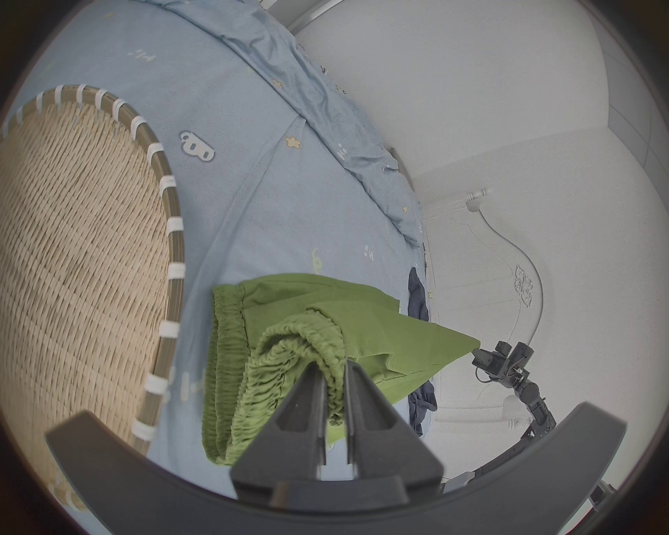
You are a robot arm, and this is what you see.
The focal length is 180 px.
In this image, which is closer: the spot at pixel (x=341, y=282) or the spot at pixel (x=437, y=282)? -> the spot at pixel (x=341, y=282)
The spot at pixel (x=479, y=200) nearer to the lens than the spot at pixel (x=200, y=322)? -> no
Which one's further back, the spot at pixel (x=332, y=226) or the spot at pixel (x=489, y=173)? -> the spot at pixel (x=489, y=173)
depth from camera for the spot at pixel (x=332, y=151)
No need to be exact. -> 415 millimetres
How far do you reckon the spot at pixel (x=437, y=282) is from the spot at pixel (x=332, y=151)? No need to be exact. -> 965 millimetres
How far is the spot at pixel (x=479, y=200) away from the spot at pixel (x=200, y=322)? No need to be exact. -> 1509 millimetres
